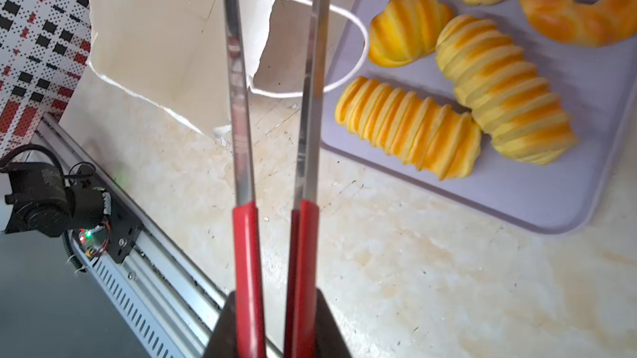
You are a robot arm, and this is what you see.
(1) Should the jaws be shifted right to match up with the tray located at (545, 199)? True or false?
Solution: true
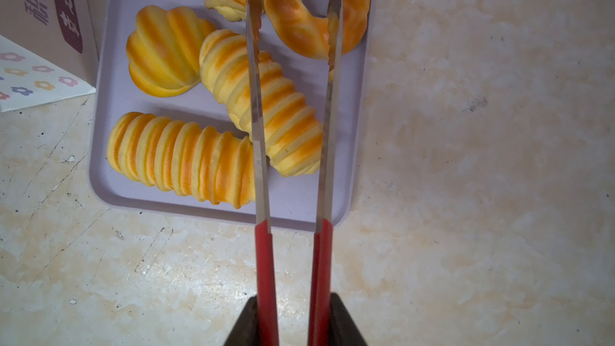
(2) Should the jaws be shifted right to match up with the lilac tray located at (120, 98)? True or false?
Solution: false
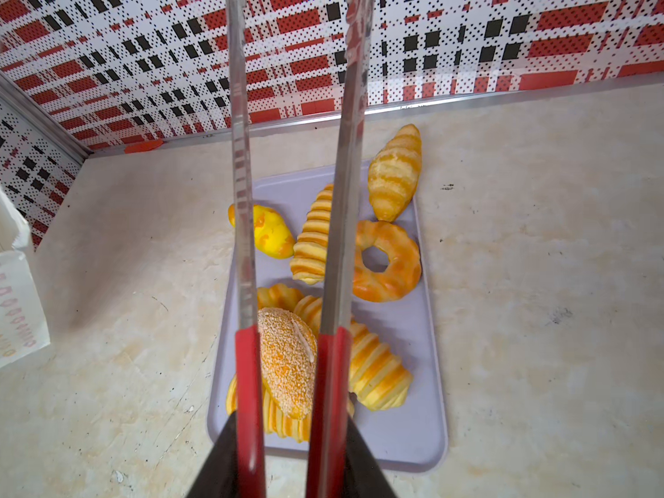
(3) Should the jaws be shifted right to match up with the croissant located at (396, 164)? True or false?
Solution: true
